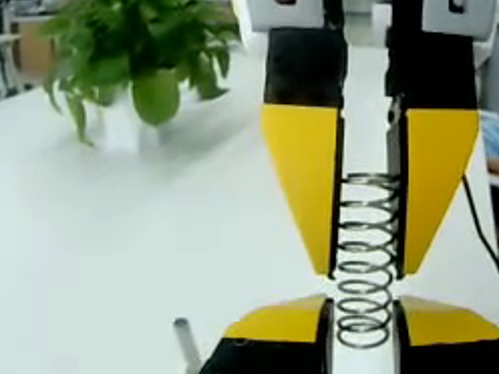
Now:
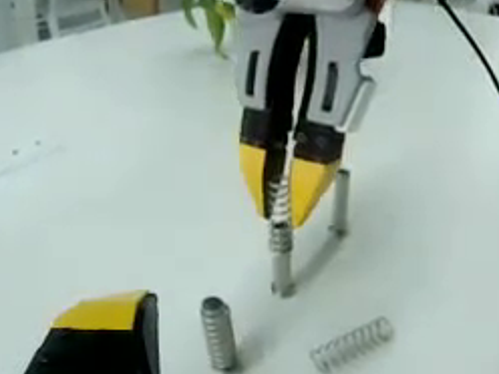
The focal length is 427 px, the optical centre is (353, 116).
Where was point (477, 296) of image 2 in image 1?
out of view
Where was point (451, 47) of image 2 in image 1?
hidden
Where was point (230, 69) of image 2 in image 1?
[97, 158]
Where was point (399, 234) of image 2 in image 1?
hidden
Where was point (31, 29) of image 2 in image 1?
out of view
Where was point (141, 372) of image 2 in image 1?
on the gripper
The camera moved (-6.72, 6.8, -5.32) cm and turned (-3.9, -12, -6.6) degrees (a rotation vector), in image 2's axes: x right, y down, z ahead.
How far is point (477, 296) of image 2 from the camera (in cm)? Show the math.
Same point in image 1: out of view, so can't triangulate
Estimated depth ≈ 28.4 cm
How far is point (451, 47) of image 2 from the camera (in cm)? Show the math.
Same point in image 1: hidden, so can't triangulate
Estimated depth ≈ 107.6 cm
